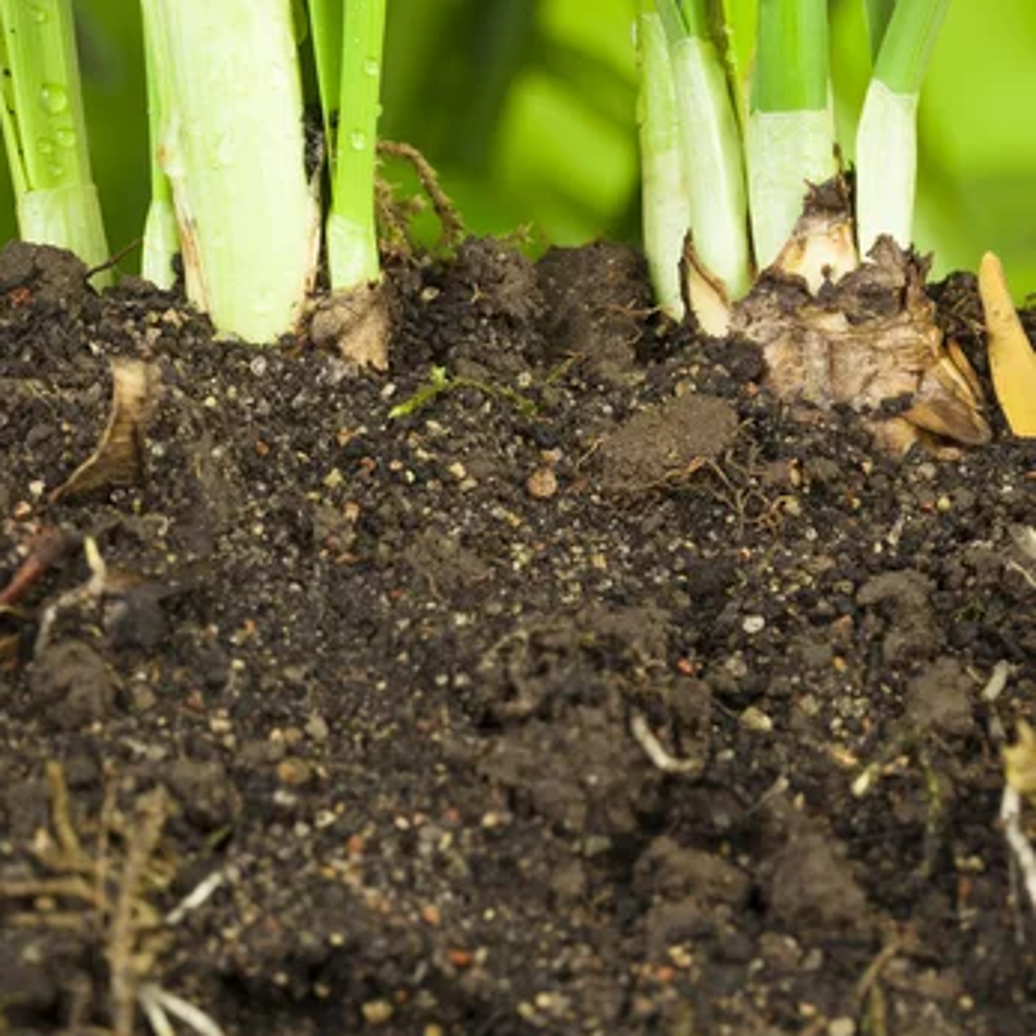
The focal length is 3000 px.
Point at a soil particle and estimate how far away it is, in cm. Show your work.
Pixel: (667, 443)
Endpoints: (601, 470), (735, 413)
Size in pixels = sqrt((735 - 601)^2 + (470 - 413)^2) = 146 px
Actual size ≈ 1.9 cm
Depth = focal length * actual size / size in pixels = 3000 * 1.9 / 146 = 39.0 cm
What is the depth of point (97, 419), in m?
0.367
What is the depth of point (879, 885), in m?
0.336
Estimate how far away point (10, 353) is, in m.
0.383
